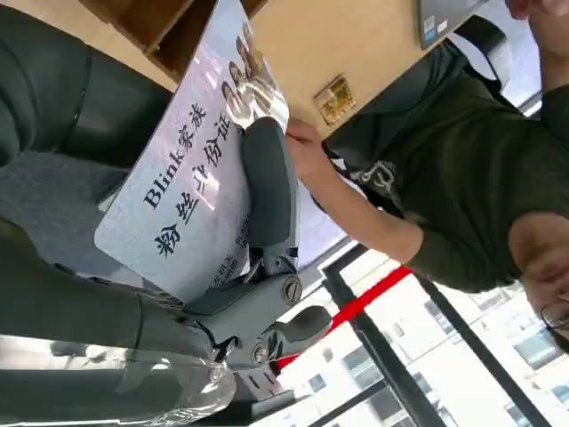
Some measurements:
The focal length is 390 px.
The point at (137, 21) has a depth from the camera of 26 cm.
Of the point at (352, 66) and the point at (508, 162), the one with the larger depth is the point at (508, 162).
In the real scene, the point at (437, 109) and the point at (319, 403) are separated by 313 cm, point to point.
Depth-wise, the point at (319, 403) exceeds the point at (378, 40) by 286 cm.
